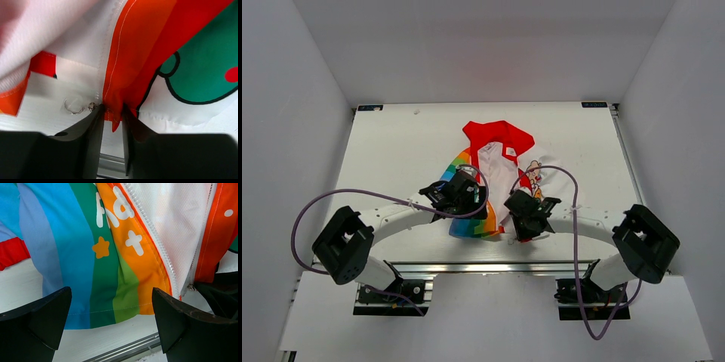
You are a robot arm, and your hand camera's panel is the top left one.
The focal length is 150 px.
**I'm checking: the spot at <51, 122> further than 23 centimeters from the camera? Write 1 for yes and 0 for no.**
0

**Need depth of the spot at <194, 120> from the camera.**
Approx. 15.1 centimeters.

**depth from camera for the spot at <187, 95>**
Approx. 13.4 centimeters.

**what is distance of the spot at <167, 10> to the camera**
Approx. 9.3 centimeters.

**Distance of the spot at <152, 26> from the lens?**
Approx. 10.0 centimeters.

**distance from camera to the spot at <72, 41>?**
Approx. 11.4 centimeters.

**Estimate the distance from the camera to the spot at <203, 14>.**
Approx. 9.6 centimeters.

**how far apart the spot at <194, 120> and the spot at <203, 14>**
Approx. 10.1 centimeters.

